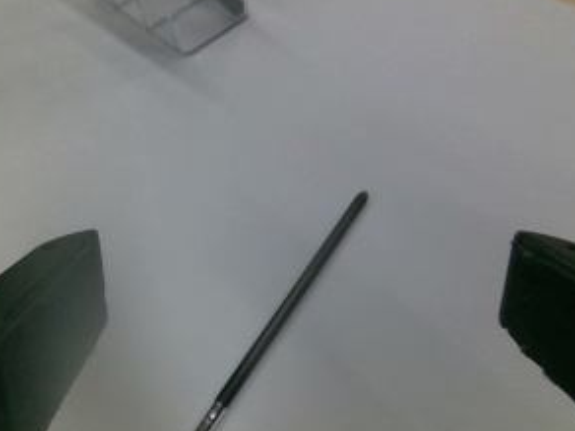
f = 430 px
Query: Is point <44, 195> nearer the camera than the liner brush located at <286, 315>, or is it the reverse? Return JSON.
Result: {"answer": "liner brush located at <286, 315>"}
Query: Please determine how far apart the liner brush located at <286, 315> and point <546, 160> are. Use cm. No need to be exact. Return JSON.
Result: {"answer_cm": 15}
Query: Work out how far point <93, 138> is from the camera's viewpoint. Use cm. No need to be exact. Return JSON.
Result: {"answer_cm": 24}
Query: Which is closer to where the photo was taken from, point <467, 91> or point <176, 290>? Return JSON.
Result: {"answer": "point <176, 290>"}
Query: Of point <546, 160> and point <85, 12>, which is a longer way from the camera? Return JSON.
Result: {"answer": "point <85, 12>"}
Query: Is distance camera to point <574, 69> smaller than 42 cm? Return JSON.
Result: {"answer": true}
